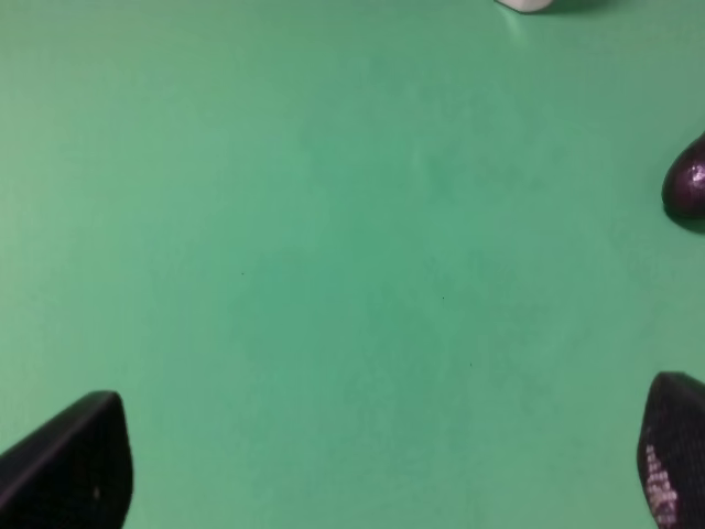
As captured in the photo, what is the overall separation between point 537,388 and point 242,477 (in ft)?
0.521

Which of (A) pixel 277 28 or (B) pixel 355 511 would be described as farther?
(A) pixel 277 28

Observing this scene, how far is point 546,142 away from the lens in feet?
1.410

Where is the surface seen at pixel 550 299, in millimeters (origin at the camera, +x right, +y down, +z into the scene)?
(113, 22, 381)

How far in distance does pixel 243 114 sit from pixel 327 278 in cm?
12.9

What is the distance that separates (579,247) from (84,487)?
35.4cm

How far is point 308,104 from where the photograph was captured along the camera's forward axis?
1.442ft

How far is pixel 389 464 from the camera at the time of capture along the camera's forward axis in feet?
1.109

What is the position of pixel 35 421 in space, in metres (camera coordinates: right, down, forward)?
(-0.160, 0.082, 0.344)

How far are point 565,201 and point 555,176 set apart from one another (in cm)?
1.8

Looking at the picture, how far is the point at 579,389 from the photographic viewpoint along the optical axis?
358 mm

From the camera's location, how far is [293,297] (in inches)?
14.87

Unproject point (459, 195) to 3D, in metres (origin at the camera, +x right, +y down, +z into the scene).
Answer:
(0.067, -0.040, 0.410)

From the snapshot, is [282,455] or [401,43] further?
[401,43]

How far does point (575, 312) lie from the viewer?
1.239 ft

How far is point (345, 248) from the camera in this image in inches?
15.45

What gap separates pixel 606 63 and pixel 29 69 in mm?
386

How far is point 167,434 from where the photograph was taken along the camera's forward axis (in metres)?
0.342

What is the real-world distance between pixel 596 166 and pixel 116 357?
30.6 cm

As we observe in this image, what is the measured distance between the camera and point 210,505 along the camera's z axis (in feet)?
1.074
